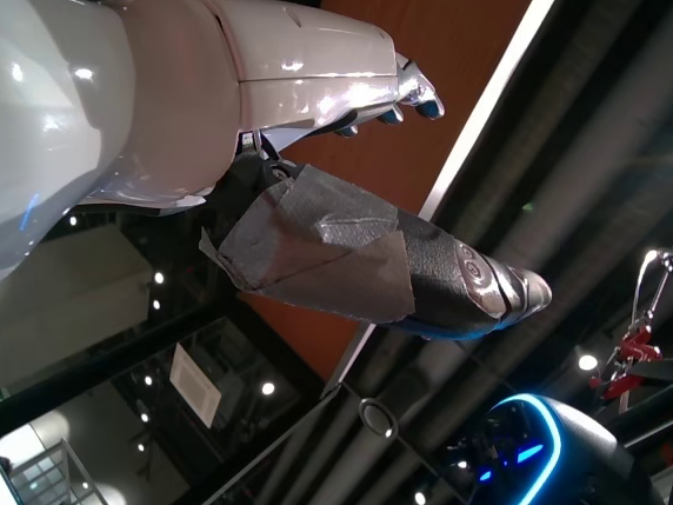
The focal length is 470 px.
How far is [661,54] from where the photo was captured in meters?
2.052

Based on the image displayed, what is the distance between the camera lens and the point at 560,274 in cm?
261.8

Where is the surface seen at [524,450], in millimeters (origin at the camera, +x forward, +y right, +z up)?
(329, 134, -141)

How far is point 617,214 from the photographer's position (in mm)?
2347

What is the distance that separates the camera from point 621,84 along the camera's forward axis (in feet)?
7.168

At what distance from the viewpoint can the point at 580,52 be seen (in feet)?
7.467

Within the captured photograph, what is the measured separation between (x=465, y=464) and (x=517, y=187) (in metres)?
2.488

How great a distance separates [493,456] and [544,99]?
2520 mm

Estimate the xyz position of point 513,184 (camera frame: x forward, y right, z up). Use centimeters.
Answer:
(266.3, 102.1, 39.4)

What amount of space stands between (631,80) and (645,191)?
533mm

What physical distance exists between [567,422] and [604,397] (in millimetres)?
227

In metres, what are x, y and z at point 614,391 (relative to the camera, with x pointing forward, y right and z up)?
(0.491, 0.297, -0.148)

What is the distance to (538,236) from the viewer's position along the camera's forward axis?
8.651 feet

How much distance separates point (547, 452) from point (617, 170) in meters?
2.402

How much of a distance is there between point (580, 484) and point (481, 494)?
7.7 centimetres

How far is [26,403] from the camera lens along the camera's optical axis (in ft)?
2.261

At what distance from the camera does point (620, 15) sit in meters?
2.127

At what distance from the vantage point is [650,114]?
2135 millimetres
